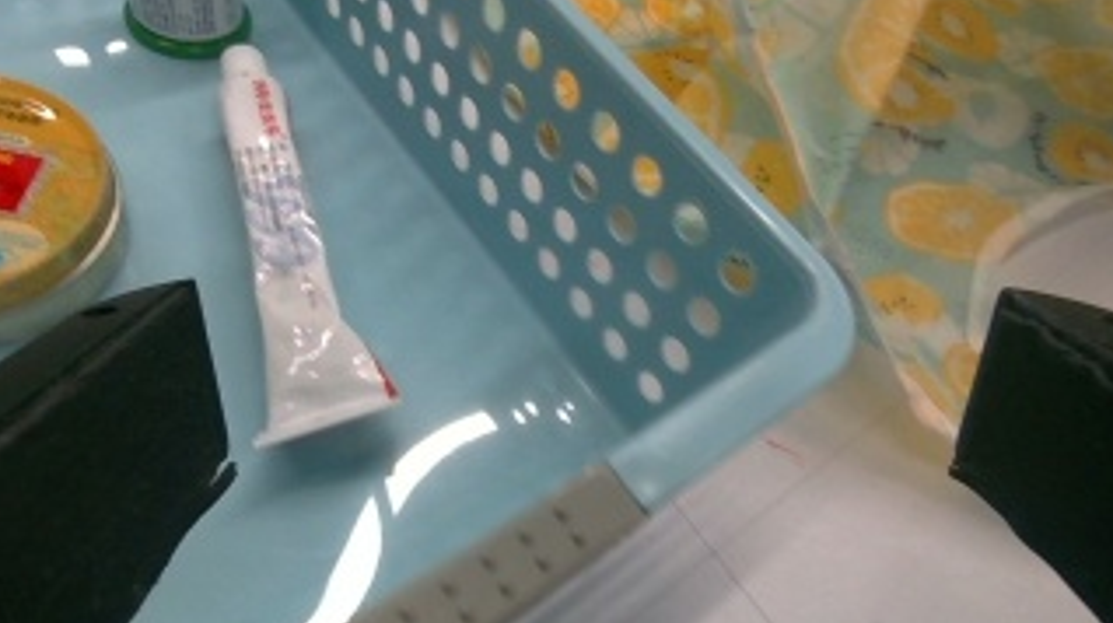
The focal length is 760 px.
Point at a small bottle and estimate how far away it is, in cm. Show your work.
Pixel: (187, 12)
Endpoints: (124, 10), (246, 10)
Span in the image = 246 - 124 = 122 px
Actual span ~ 3.7 cm
Distance from the camera = focal length * actual span / span in the image = 760 * 3.7 / 122 = 23.0 cm
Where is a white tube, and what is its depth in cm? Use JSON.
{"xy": [330, 386], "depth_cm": 18.3}
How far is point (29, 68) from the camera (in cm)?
22.9
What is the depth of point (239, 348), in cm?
19.9
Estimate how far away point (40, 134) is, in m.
0.188
